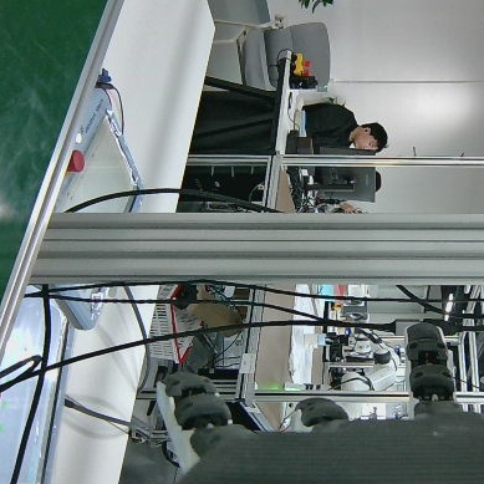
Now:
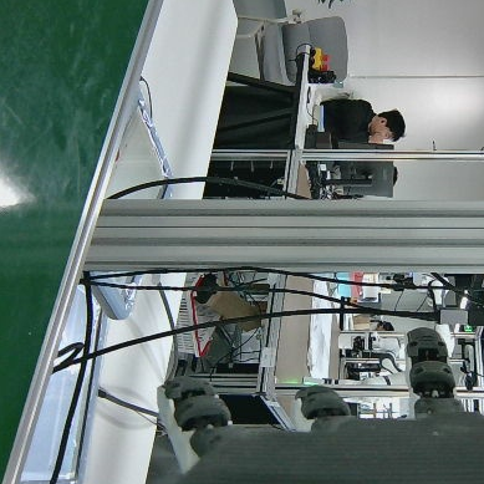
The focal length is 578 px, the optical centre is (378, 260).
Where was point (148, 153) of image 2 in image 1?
[117, 162]
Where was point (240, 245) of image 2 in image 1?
[198, 257]
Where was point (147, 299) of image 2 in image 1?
[118, 308]
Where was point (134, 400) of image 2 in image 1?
[105, 409]
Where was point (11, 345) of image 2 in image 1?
out of view
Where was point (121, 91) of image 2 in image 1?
[71, 105]
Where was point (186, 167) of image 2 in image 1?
[159, 174]
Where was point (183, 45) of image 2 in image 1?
[157, 52]
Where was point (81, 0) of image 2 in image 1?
[26, 16]
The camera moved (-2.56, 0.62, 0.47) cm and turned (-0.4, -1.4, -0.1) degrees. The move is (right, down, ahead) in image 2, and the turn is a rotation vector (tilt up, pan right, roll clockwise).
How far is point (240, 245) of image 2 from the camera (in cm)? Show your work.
Same point in image 1: (198, 257)
Lens distortion: small
With the camera's turn undone = (198, 257) rotated by (0.4, 1.4, 0.1) degrees = (213, 253)
Shift in x = 213 - 240 = -27 px
Pixels from centre = 213 - 378 = -165 px
Depth = (focal length × move right - pixels from centre × move ahead) / shift = (578 × (-2.56) - (-165) × 0.47) / (-27) = (-1479.68 - (-77.55)) / (-27) = -1402.13 / (-27) = 51.9 cm
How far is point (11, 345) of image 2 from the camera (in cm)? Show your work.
Same point in image 1: out of view, so can't triangulate
Estimated depth ≈ 28.9 cm
